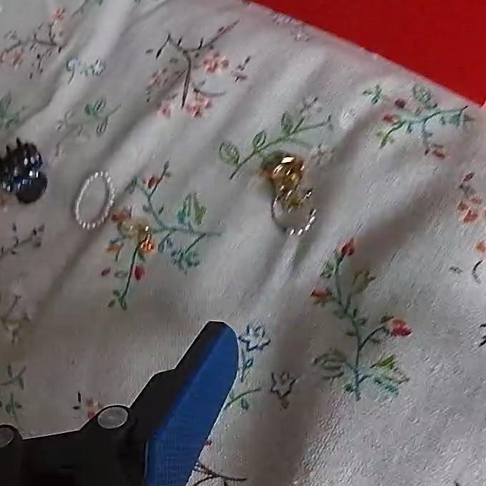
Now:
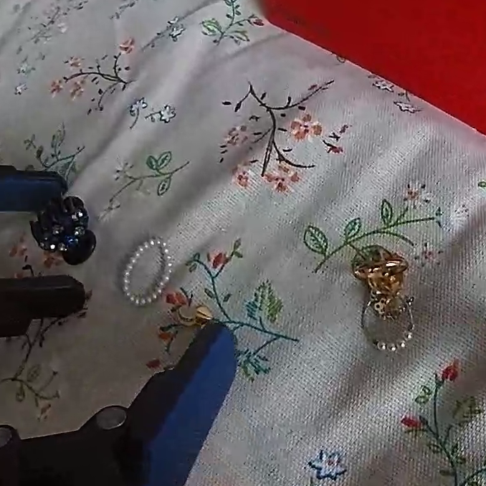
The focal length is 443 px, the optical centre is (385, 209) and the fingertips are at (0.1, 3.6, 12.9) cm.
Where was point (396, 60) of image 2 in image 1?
out of view
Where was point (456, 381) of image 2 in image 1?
[353, 256]
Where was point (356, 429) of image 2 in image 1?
[275, 304]
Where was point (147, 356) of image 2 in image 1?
[100, 268]
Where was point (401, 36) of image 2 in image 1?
out of view
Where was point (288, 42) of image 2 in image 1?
out of view
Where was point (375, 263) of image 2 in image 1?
[279, 165]
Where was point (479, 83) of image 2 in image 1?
[362, 10]
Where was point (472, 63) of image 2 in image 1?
out of view
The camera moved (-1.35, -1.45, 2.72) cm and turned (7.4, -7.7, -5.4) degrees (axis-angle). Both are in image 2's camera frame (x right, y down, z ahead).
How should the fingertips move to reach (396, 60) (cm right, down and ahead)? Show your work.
Match in image 1: out of view, so can't triangulate
Depth ≈ 16.4 cm
Right of the camera ≈ 0.4 cm
Down from the camera ≈ -5.7 cm
From the fingertips = (right, down, depth) - fingertips = (0.4, -5.7, 16.4) - (0.1, 3.6, 12.9) = (0.3, -9.3, 3.5) cm
Between the fingers? no
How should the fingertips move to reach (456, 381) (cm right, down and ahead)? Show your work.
Match in image 1: (353, 256)
Lens distortion: too large to triangulate
Depth ≈ 11.7 cm
Right of the camera ≈ 2.0 cm
Down from the camera ≈ 4.8 cm
From the fingertips = (right, down, depth) - fingertips = (2.0, 4.8, 11.7) - (0.1, 3.6, 12.9) = (1.9, 1.2, -1.2) cm
Between the fingers? yes
